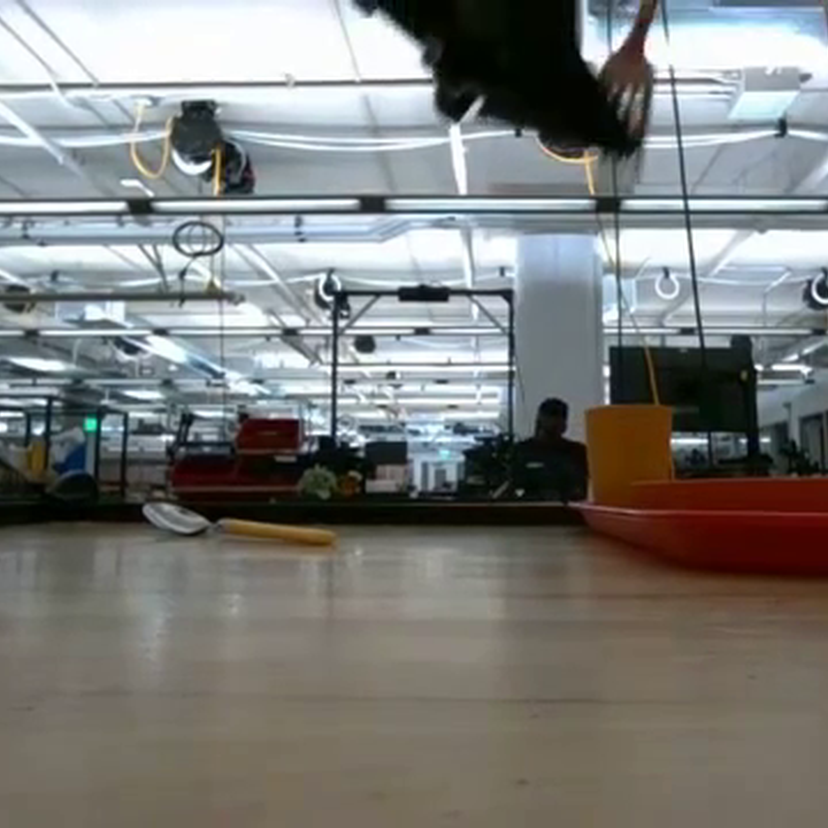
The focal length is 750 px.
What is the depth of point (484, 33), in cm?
27.1
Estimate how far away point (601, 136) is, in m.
0.352
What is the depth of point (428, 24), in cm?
32.2
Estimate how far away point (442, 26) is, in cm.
32.2
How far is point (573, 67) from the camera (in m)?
0.340
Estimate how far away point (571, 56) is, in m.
0.337
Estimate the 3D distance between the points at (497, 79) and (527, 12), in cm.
2.9
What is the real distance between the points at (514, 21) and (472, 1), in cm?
5.8
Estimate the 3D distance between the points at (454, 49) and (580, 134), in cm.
7.4
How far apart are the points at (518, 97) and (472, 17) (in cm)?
6.8
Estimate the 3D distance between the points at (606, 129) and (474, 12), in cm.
10.7
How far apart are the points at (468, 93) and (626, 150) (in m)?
0.124
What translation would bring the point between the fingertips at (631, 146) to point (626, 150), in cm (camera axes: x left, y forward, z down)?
0.3, -0.4, 0.4
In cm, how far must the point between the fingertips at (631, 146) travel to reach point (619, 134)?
1.1
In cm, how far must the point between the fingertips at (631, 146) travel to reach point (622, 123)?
1.4
